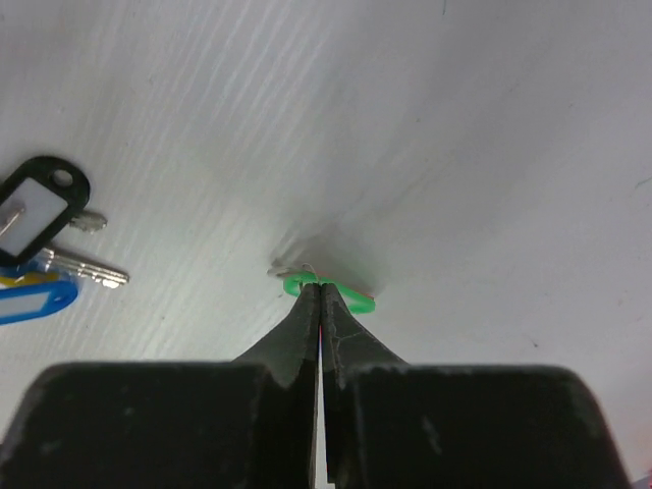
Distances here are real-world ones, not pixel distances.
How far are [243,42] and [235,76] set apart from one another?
0.010 meters

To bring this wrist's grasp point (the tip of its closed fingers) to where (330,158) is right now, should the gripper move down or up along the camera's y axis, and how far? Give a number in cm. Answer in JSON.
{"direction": "up", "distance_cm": 4.8}

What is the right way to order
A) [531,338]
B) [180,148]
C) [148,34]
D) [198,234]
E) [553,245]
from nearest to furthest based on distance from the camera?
1. [148,34]
2. [180,148]
3. [198,234]
4. [553,245]
5. [531,338]

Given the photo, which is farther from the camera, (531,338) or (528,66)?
(531,338)

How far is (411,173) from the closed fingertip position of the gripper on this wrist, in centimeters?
5.6

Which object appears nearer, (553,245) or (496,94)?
(496,94)

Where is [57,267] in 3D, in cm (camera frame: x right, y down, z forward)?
(-10.2, 0.8, 14.9)

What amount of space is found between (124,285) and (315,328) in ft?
0.340

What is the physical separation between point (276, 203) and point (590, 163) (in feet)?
0.419

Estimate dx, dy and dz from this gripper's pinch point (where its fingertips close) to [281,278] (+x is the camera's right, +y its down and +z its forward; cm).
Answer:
(-1.7, -0.3, 2.4)

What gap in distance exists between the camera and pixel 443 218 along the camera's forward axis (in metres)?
0.166

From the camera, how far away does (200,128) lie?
0.129 metres

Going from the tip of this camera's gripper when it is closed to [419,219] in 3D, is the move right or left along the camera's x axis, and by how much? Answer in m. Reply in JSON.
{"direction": "right", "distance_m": 0.040}

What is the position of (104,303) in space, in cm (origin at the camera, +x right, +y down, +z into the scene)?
(-9.4, 2.4, 16.8)

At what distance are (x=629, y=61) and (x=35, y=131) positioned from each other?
0.197 m

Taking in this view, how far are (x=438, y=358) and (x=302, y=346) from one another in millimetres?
164

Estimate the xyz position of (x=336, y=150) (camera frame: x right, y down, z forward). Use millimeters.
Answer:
(4, -34, 141)

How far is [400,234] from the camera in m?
0.168

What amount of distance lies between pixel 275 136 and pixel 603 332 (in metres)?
0.230

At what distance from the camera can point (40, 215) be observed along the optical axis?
133 mm

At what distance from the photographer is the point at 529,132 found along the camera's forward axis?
0.147 metres

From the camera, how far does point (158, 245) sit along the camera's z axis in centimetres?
15.4

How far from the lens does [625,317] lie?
0.758 feet

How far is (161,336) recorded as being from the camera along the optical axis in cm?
18.5

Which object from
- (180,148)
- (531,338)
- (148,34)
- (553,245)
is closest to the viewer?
(148,34)

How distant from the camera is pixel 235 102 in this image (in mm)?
126
